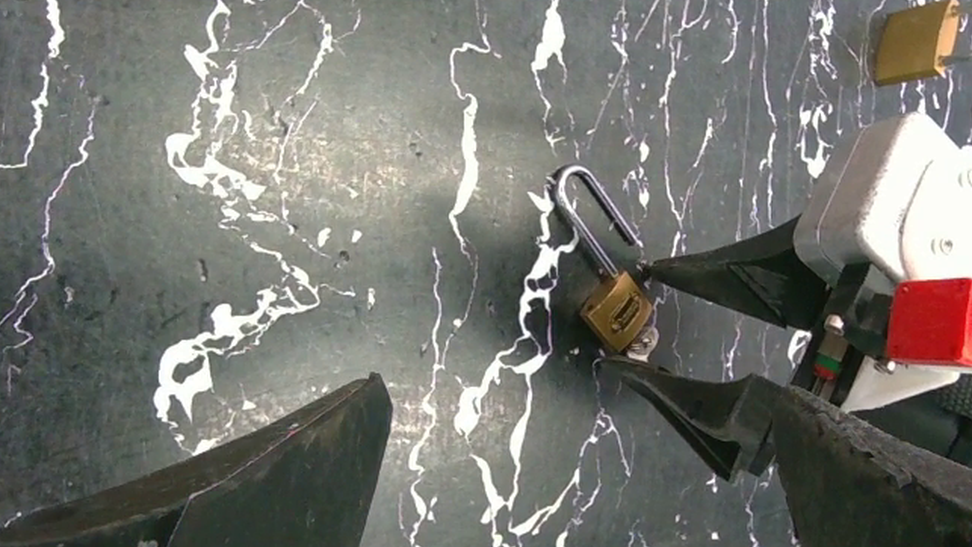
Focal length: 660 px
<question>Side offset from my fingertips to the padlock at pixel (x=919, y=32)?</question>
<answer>right: 20.6 cm</answer>
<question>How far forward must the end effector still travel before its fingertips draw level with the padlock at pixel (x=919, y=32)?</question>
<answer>30.0 cm</answer>
